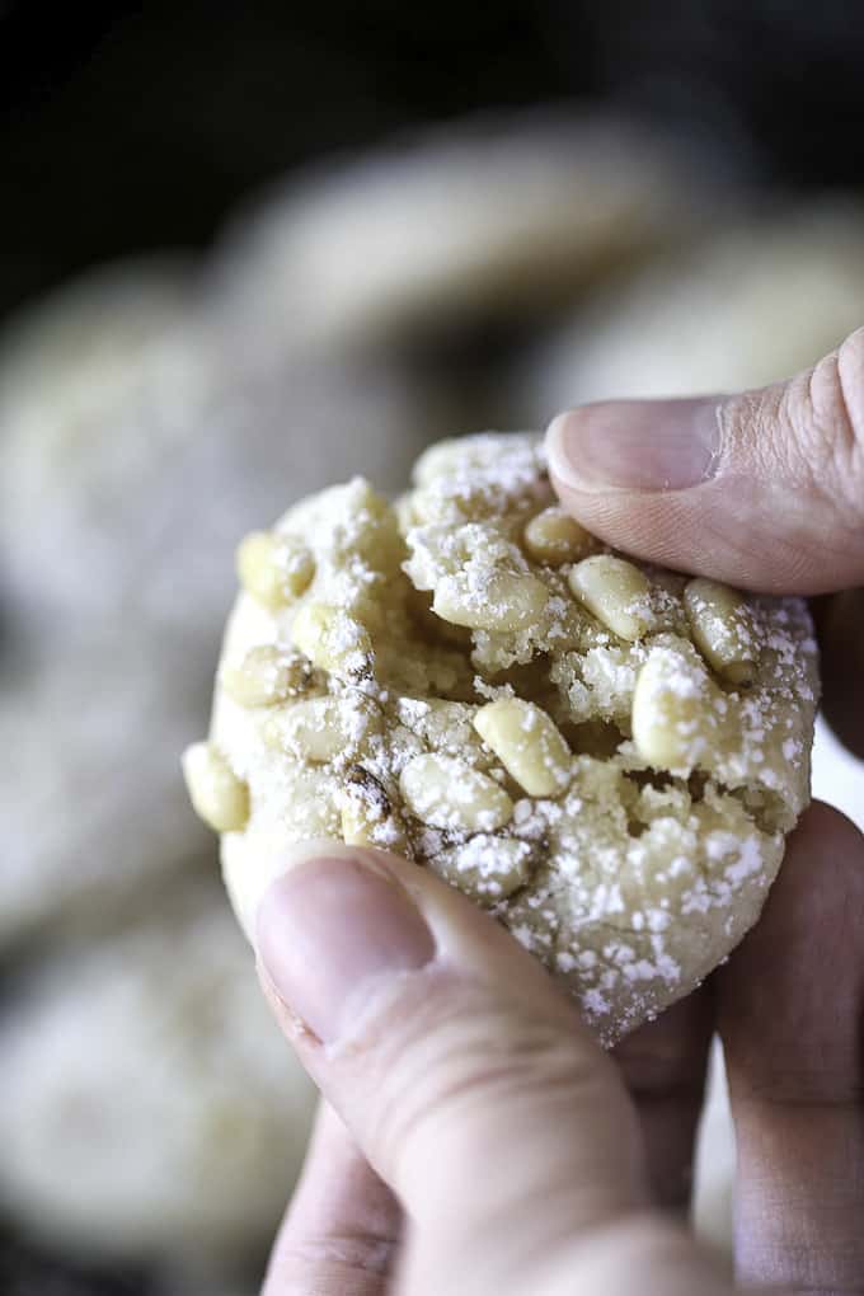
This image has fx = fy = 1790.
viewer distance to the pine nut at 675,709	0.140 m
approx. length of the cookie at 516,719	0.048 m
the pine nut at 675,709–the cookie at 516,719 distance	0.012 m
the cookie at 516,719 z distance from camera	0.141 m
